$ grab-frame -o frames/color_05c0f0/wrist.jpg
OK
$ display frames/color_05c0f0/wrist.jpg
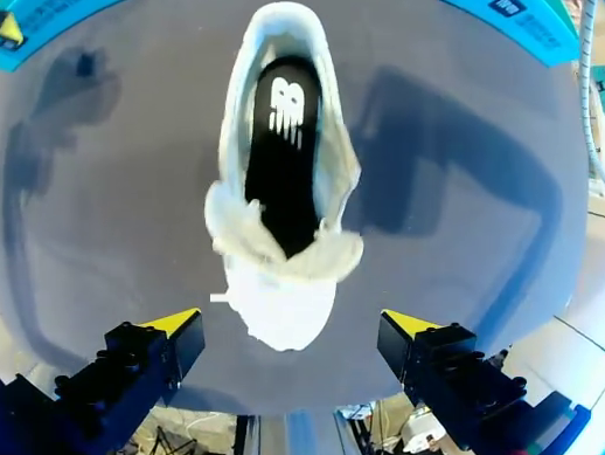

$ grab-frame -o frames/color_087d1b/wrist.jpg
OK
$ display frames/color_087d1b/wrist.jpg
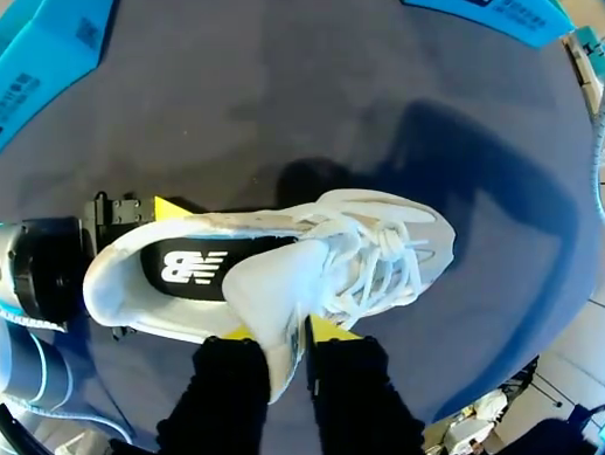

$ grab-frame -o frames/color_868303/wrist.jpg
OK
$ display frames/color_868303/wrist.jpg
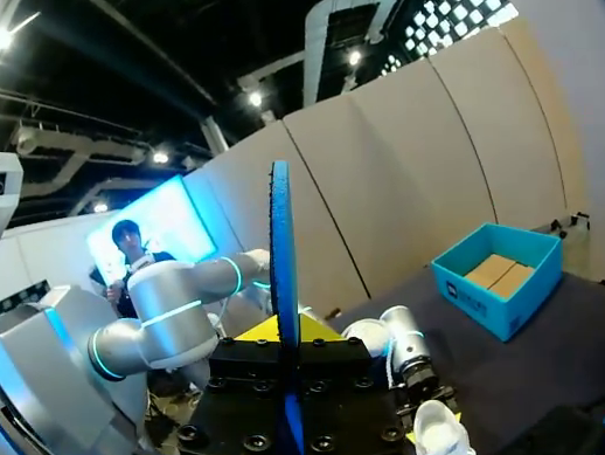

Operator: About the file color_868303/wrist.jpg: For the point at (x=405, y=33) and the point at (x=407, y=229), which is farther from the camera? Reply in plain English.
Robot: The point at (x=405, y=33) is the farther one.
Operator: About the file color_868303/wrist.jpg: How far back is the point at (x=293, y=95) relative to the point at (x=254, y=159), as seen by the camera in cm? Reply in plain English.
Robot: 320 cm behind.
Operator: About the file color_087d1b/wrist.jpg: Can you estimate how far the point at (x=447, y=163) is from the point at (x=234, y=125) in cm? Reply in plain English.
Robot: It's about 22 cm.
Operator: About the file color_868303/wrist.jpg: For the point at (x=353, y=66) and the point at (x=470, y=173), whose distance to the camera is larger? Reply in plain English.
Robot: The farther one is the point at (x=353, y=66).
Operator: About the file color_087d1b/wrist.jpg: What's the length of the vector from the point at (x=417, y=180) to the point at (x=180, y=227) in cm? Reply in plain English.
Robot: Best guess: 22 cm.
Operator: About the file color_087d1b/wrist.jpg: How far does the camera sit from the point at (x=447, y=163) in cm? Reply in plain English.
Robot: Depth: 23 cm.
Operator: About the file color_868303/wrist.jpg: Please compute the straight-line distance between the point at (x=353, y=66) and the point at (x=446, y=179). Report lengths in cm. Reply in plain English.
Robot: I get 417 cm.
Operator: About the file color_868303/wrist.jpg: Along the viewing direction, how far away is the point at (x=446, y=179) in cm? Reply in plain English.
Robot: The depth is 183 cm.
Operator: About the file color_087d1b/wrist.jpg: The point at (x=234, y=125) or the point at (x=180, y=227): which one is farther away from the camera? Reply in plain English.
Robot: The more distant is the point at (x=234, y=125).
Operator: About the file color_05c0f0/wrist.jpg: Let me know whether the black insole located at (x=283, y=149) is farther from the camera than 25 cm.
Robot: no
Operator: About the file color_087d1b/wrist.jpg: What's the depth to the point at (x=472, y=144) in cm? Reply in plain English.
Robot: Estimated at 23 cm.
